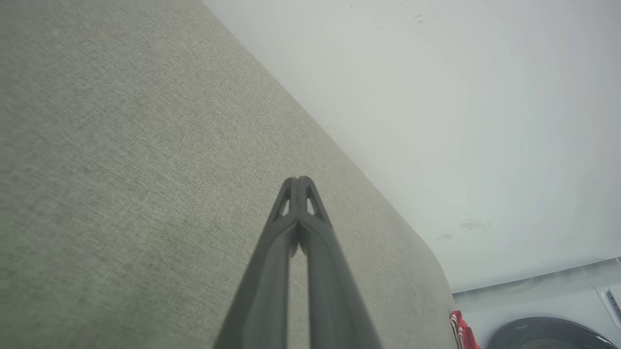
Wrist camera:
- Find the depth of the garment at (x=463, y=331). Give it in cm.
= 47.9
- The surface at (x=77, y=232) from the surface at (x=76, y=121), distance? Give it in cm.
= 7.2
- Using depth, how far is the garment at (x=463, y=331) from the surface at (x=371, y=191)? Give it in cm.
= 35.6
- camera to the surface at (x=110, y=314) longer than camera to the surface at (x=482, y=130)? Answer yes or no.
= No.
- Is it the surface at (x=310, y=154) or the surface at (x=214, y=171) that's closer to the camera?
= surface at (x=214, y=171)
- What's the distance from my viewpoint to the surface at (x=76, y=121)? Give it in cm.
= 14.6
